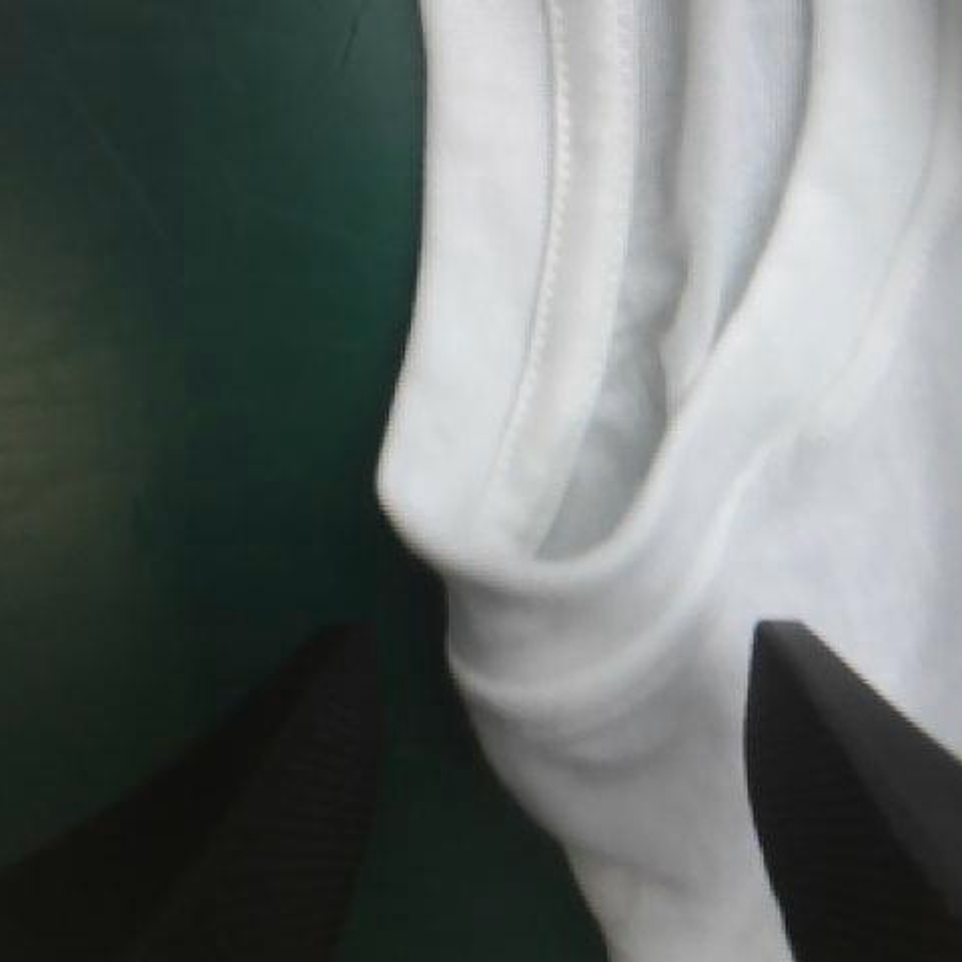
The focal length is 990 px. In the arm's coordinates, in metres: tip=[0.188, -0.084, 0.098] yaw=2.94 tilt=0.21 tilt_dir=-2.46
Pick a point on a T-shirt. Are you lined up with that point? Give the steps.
T-shirt: at (590, 504)
Going straight down, the gripper lands at: (558, 642)
Offset right in the image ≈ 0.005 m
Offset up in the image ≈ 0.018 m
Image right, in the arm's axes = (cos(yaw), sin(yaw)) = (cos(2.94), sin(2.94)) = (-0.980, 0.200)
Image up, in the arm's axes = (-sin(yaw), cos(yaw)) = (-0.200, -0.980)
Move = offset right * image right + offset up * image up = 0.005 * (-0.980, 0.200) + 0.018 * (-0.200, -0.980) = (-0.009, -0.017) m
Goal = tip + move = (0.188, -0.084) + (-0.009, -0.017) = (0.179, -0.101) m
Length of the move = sqrt((-0.009)^2 + (-0.017)^2) = 0.019 m
Lined up (within 0.02 m)? 0.019 < 0.02, so yes
